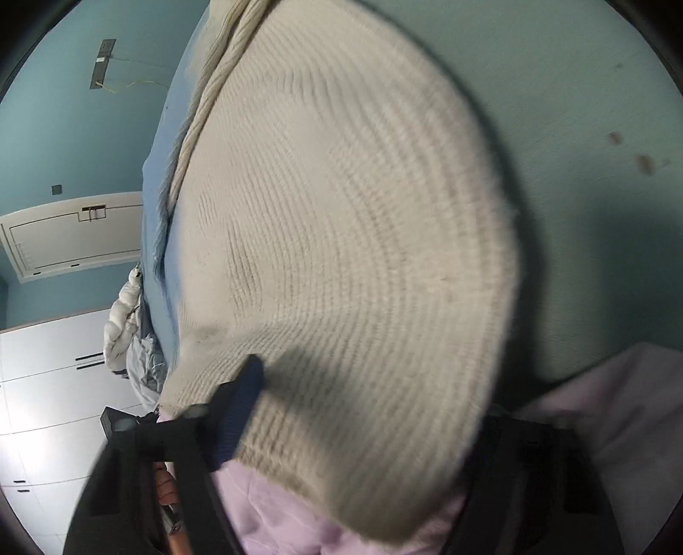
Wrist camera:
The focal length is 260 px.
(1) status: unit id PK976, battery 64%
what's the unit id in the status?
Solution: PK976
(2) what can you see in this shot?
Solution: cream ribbed knit, light blue fabric, pink fabric, white cabinets, a door, a wall, dark gripper parts
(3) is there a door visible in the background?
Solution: yes, there's a closed door over on the left side.
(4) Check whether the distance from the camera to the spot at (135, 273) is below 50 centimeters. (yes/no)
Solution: no
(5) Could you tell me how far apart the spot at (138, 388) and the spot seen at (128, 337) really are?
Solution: ~23.0 centimeters
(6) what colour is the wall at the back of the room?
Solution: the wall is a teal blue.
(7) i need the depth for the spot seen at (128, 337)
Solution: ~75.4 centimeters
